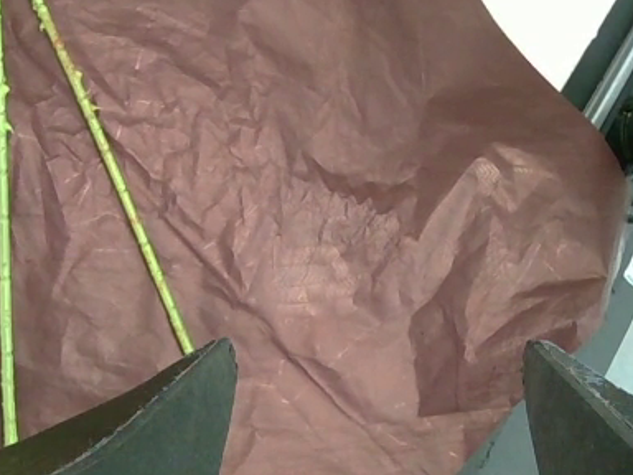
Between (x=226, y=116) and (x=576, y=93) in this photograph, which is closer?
(x=226, y=116)

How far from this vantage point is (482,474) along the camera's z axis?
0.440 m

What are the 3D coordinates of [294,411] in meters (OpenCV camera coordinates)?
(-0.013, 0.105, 0.387)

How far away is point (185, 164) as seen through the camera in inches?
14.59

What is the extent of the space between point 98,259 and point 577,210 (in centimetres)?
30.8

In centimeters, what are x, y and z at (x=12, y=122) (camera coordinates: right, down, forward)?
(-14.8, -5.6, 33.8)

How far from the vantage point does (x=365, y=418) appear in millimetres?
402

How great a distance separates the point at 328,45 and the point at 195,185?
121 millimetres

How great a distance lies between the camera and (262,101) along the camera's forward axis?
1.273 feet

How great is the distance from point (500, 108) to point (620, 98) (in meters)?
0.128

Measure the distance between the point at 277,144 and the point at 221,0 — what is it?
3.34 inches

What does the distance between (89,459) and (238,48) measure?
33.0 centimetres

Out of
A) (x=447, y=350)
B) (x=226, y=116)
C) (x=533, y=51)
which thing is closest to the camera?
(x=226, y=116)

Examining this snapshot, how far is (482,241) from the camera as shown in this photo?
0.423m

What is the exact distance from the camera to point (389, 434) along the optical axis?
0.405 m

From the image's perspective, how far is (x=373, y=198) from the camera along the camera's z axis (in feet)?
1.344

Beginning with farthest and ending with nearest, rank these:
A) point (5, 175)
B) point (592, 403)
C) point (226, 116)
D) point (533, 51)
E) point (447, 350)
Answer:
point (533, 51), point (447, 350), point (226, 116), point (5, 175), point (592, 403)

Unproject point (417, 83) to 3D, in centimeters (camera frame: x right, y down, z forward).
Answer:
(6.7, -10.1, 42.7)

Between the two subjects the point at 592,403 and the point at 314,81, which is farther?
the point at 314,81

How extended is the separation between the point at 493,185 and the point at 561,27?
0.486 ft

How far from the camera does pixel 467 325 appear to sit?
16.44 inches

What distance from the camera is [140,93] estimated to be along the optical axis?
1.191 feet
